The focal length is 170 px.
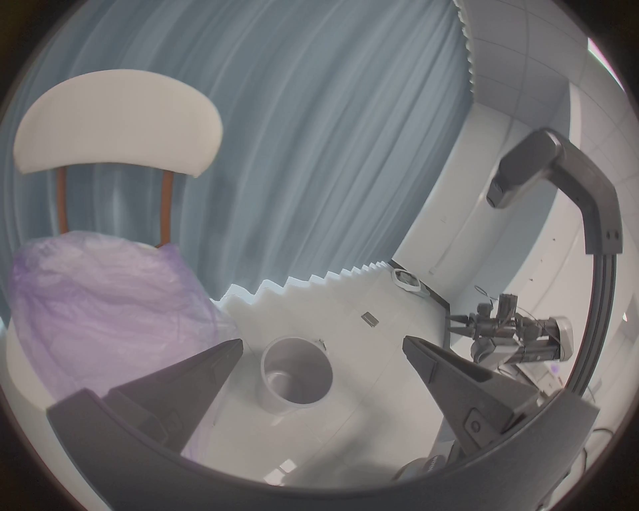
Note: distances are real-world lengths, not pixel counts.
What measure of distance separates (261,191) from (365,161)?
567 millimetres

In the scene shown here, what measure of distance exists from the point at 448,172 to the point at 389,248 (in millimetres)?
1243

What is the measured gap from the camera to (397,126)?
0.80 m

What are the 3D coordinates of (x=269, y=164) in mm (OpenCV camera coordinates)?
(-187, -340, 582)

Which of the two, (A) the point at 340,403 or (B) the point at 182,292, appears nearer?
(B) the point at 182,292

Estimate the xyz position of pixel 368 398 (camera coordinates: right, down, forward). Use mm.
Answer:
(233, 671, 649)

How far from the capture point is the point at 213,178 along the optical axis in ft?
1.61

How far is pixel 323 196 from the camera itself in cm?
80.2

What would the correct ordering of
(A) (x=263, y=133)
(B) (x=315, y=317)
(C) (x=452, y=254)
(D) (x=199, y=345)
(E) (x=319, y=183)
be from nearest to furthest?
(D) (x=199, y=345) < (A) (x=263, y=133) < (E) (x=319, y=183) < (B) (x=315, y=317) < (C) (x=452, y=254)

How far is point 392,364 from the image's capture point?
2.841ft

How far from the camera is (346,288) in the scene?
139.6 cm

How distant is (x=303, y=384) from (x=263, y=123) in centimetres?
100.0

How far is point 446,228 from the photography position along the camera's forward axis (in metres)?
1.84

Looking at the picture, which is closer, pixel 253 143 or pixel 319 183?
pixel 253 143

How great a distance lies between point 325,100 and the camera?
49.8 cm

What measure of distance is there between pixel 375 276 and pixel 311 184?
53.43 inches

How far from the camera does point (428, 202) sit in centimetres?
191.6

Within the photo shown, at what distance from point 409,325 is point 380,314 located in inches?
10.98

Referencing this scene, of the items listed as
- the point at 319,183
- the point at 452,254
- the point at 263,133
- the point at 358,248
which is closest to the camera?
the point at 263,133

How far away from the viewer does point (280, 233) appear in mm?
803

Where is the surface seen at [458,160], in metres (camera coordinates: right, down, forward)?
(1.711, -1.178, 1.588)

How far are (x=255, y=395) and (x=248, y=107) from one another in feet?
3.40

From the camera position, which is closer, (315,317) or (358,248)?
(315,317)
